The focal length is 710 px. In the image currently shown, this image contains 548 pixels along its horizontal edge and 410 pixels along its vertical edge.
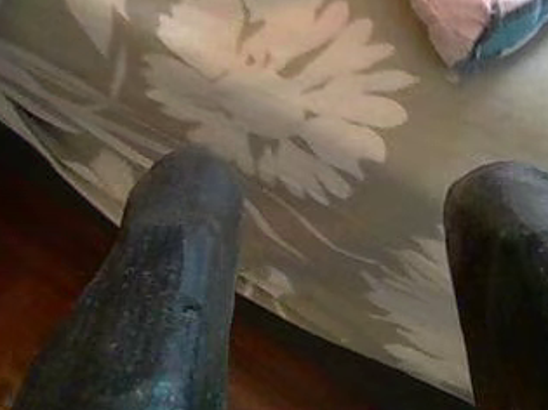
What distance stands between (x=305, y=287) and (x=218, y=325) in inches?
12.94

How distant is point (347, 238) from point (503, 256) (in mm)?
246

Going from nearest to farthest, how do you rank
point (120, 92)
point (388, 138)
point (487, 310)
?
point (487, 310) < point (388, 138) < point (120, 92)

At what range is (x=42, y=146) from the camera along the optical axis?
0.46 metres

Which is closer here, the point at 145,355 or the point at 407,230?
the point at 145,355

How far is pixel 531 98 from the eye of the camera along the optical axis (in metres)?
0.26

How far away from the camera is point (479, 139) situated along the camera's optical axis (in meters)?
0.26

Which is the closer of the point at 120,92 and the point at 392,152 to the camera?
the point at 392,152

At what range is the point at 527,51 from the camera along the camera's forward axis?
0.25m

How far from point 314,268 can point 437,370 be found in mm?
87

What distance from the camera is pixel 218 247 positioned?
74mm

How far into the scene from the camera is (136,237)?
0.239 ft

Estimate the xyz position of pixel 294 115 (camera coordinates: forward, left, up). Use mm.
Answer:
(280, -9, 36)

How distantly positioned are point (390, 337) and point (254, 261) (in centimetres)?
8.8

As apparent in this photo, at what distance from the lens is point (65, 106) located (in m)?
0.39

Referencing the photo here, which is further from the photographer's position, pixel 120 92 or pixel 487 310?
pixel 120 92

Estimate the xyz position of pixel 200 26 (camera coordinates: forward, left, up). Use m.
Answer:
(0.286, 0.030, 0.073)

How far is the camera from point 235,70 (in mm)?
285

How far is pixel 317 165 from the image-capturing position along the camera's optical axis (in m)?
0.29

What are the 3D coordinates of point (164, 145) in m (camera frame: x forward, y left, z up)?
(0.355, 0.055, 0.030)

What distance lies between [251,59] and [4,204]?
56.4cm

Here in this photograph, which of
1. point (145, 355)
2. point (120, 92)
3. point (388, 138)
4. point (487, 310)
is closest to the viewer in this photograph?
point (145, 355)

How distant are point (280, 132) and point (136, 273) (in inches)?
8.92
